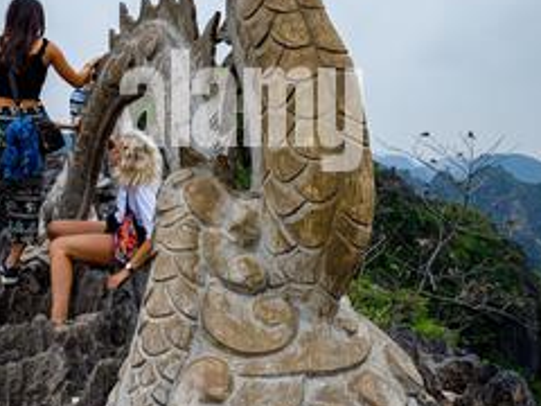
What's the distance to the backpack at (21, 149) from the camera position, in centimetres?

around 424.8 cm

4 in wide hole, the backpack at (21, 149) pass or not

no

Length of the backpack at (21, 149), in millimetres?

around 367 mm

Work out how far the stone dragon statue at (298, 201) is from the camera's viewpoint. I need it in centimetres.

around 264.0 cm

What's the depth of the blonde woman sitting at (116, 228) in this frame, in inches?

around 175.0 in

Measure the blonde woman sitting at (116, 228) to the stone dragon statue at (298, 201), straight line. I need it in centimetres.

around 205.6 cm

